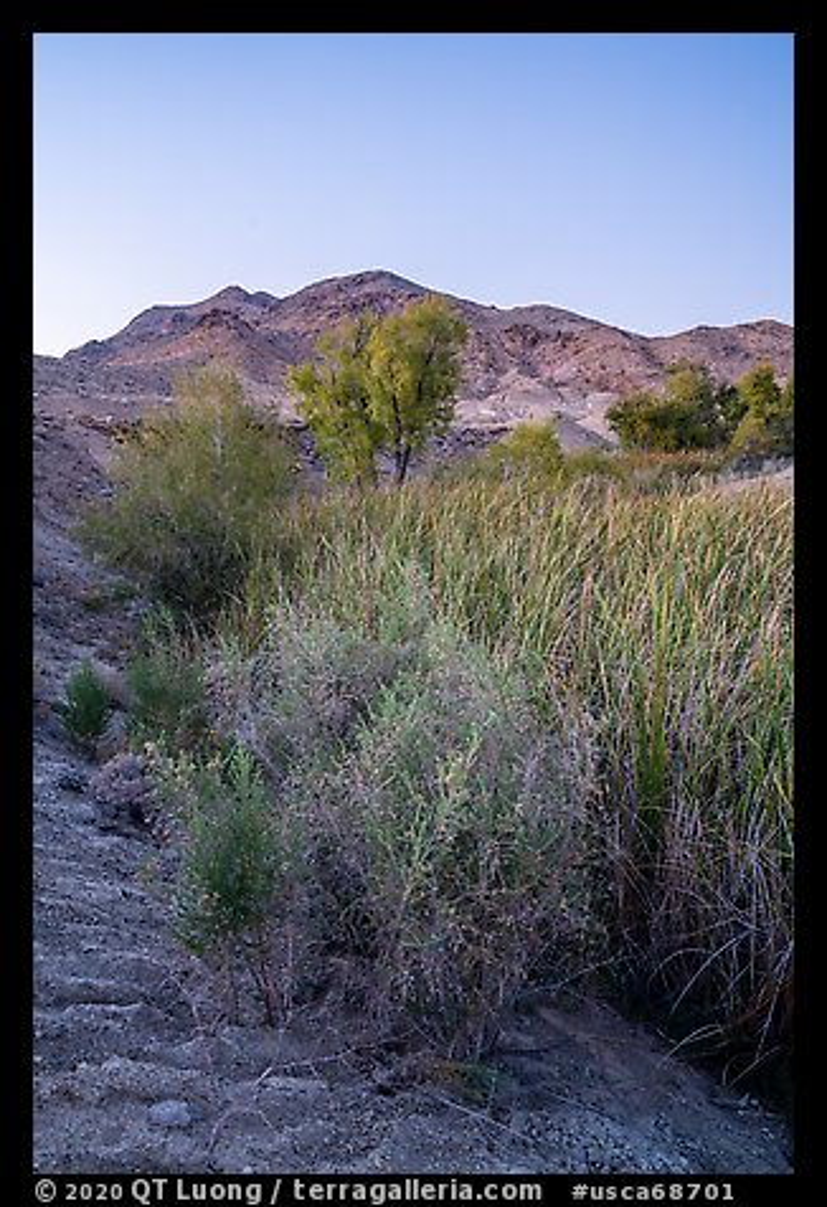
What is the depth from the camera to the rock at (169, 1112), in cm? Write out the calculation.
Edges: (147, 1114), (192, 1114)
Real span parallel to the image plane ~ 11.9 cm
Apparent span = 192 - 147 = 45 px
Focal length ~ 1120 px
Depth = focal length * real span / apparent span = 1120 * 11.9 / 45 = 296.2 cm
